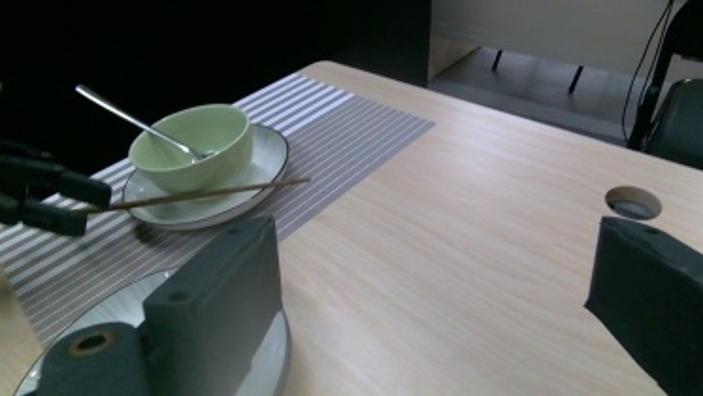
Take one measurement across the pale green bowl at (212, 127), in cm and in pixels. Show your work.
Physical span ≈ 12.3 cm
Edges: (129, 157), (252, 141)
Span in the image = √((252 − 129)² + (157 − 141)²) = 124 px
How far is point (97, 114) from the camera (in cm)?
121.7
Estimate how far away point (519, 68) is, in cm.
206.1
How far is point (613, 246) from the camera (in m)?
0.09
